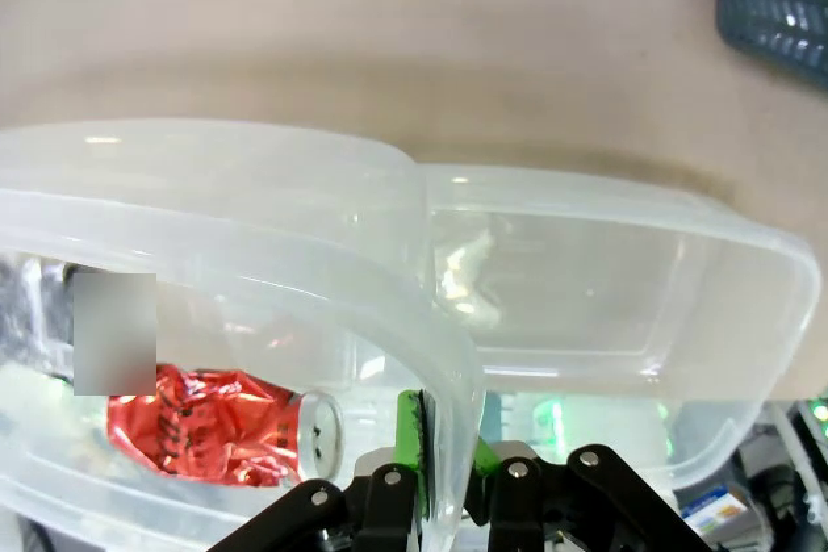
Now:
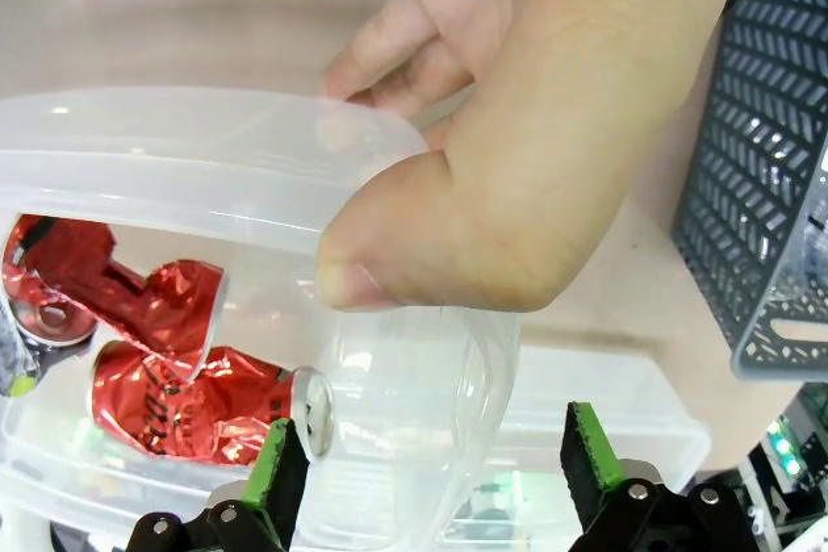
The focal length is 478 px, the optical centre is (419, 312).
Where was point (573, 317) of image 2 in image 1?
[616, 133]
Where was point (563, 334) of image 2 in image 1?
[606, 160]
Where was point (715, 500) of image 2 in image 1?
on the gripper
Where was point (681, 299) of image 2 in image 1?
[743, 117]
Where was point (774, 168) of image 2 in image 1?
out of view
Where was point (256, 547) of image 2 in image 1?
on the gripper
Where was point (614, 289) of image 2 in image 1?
[661, 95]
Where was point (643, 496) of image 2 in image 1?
on the gripper
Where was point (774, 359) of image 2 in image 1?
out of view
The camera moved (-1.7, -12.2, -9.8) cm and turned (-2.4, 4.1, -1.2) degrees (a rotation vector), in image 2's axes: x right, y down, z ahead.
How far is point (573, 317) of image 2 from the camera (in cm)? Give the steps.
Match in image 1: (616, 133)
Lens distortion: too large to triangulate
Depth by eye: about 36.2 cm
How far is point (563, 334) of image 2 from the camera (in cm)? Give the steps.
Match in image 1: (606, 160)
Lens distortion: too large to triangulate
Depth by eye: about 37.3 cm
